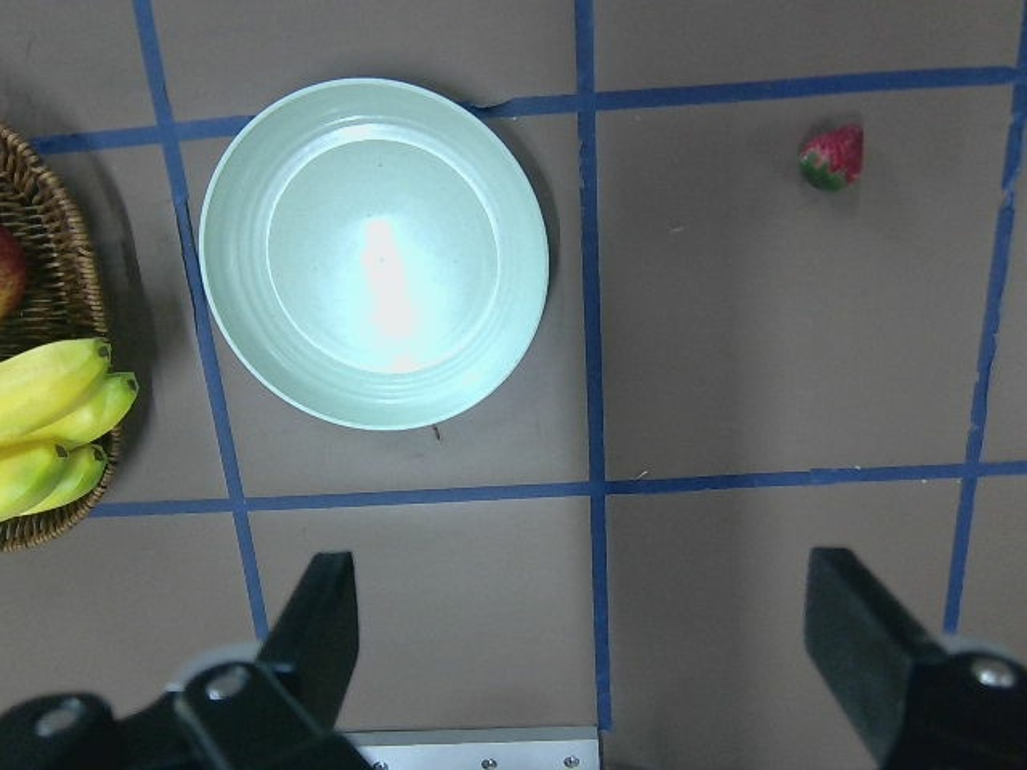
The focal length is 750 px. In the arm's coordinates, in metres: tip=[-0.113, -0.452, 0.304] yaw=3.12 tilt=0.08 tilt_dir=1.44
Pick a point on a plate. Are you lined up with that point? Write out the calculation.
Plate: at (376, 252)
Where the gripper would land: (561, 301)
Gap right in the image: about -0.108 m
Gap up in the image: about 0.033 m
Image right, in the arm's axes = (cos(yaw), sin(yaw)) = (cos(3.12), sin(3.12)) = (-1.000, 0.022)
Image up, in the arm's axes = (-sin(yaw), cos(yaw)) = (-0.022, -1.000)
Move = gap right * image right + gap up * image up = -0.108 * (-1.000, 0.022) + 0.033 * (-0.022, -1.000) = (0.107, -0.035) m
New position = tip + move = (-0.113, -0.452) + (0.107, -0.035) = (-0.006, -0.487) m
Distance to move = sqrt(0.107^2 + (-0.035)^2) = 0.113 m
Lined up (within 0.02 m)? 0.113 >= 0.02, so no
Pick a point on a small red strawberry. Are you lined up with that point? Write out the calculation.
Small red strawberry: at (832, 156)
Where the gripper would land: (561, 301)
Gap right in the image: about 0.146 m
Gap up in the image: about 0.081 m
Image right, in the arm's axes = (cos(yaw), sin(yaw)) = (cos(3.12), sin(3.12)) = (-1.000, 0.022)
Image up, in the arm's axes = (-sin(yaw), cos(yaw)) = (-0.022, -1.000)
Move = gap right * image right + gap up * image up = 0.146 * (-1.000, 0.022) + 0.081 * (-0.022, -1.000) = (-0.148, -0.078) m
New position = tip + move = (-0.113, -0.452) + (-0.148, -0.078) = (-0.261, -0.530) m
Distance to move = sqrt((-0.148)^2 + (-0.078)^2) = 0.167 m
Lined up (within 0.02 m)? 0.167 >= 0.02, so no
